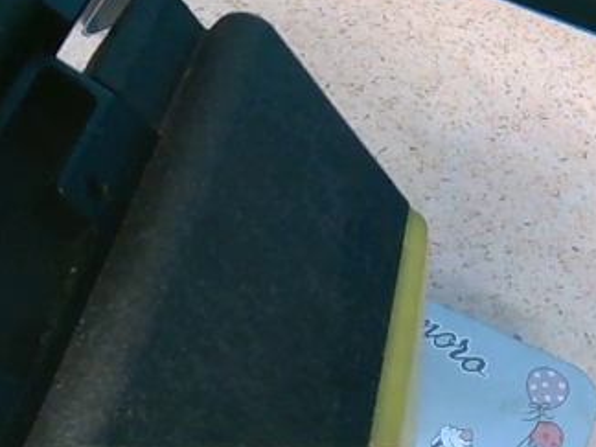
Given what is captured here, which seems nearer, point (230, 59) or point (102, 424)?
point (102, 424)

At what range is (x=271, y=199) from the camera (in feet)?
0.271

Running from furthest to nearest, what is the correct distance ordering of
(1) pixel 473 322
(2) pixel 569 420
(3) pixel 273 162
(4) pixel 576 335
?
1. (4) pixel 576 335
2. (1) pixel 473 322
3. (2) pixel 569 420
4. (3) pixel 273 162

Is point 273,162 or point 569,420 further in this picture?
point 569,420

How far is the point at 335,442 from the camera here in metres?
0.078

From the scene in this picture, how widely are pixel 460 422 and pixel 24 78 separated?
8.69 inches

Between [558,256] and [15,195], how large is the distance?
36.5 cm

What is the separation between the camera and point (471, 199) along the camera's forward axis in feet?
1.367

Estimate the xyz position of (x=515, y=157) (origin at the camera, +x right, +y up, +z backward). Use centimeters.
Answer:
(13.2, 4.0, -43.7)

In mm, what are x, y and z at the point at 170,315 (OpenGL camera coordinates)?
(-12, -9, -70)

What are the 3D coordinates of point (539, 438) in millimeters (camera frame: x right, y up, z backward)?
(87, -77, -255)

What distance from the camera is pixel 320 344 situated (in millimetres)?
81

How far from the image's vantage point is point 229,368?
0.237 ft

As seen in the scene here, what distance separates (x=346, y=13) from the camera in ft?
1.684

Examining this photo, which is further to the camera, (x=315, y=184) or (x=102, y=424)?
(x=315, y=184)

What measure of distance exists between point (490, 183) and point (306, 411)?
368 mm

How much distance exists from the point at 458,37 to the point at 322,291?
1.484 ft

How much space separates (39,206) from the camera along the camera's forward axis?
74 mm

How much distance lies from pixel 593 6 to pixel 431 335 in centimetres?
35.6

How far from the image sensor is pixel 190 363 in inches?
2.74

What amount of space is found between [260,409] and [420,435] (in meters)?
0.196

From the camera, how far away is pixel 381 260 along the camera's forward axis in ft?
0.300

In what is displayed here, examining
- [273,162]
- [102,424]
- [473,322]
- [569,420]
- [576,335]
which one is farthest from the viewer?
[576,335]
